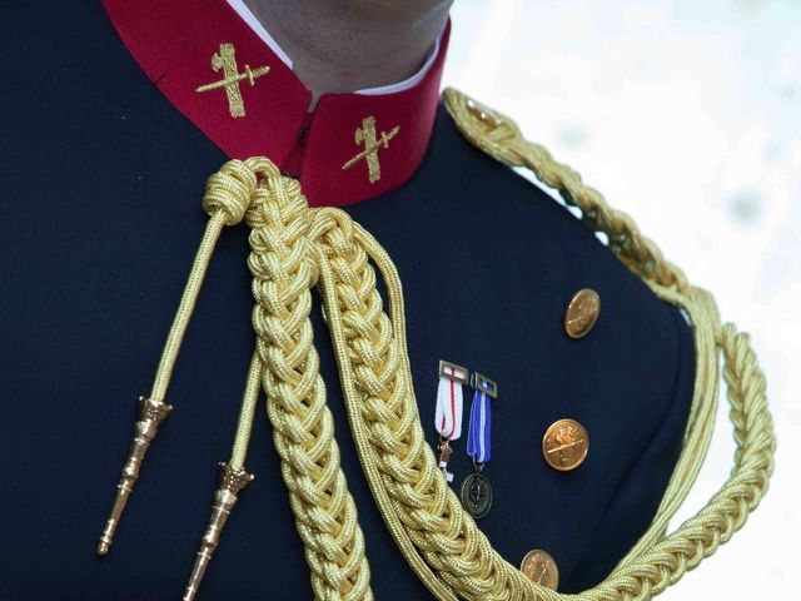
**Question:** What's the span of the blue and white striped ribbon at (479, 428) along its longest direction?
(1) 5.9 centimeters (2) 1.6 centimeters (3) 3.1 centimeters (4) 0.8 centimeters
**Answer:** 3

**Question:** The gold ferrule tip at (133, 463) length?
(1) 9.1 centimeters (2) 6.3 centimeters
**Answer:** 2

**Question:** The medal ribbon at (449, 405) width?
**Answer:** 1.1 centimeters.

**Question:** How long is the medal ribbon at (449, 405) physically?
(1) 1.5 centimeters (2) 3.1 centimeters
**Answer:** 2

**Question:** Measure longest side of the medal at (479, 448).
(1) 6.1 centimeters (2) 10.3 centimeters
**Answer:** 1

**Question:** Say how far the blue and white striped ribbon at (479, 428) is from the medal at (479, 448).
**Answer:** 0.9 centimeters.

